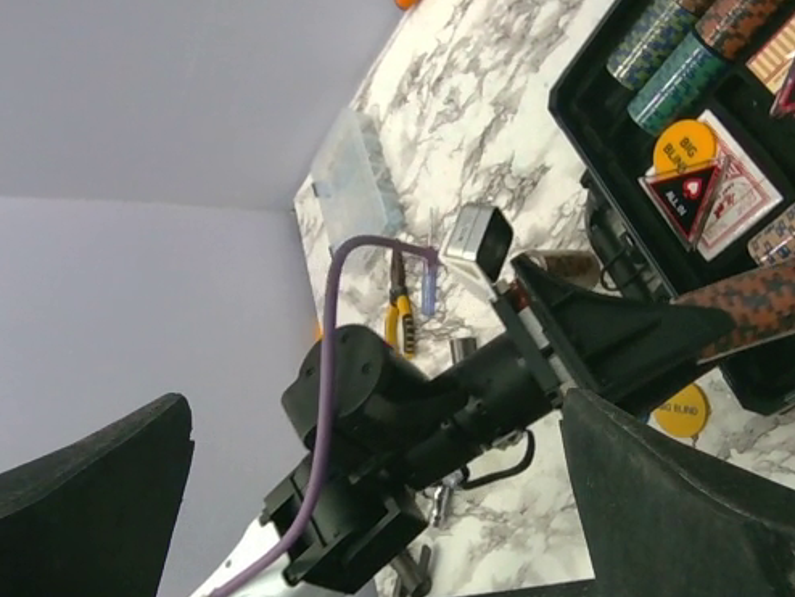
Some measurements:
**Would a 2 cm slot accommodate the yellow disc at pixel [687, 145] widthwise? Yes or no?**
No.

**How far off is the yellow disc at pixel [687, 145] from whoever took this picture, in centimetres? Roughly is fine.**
46

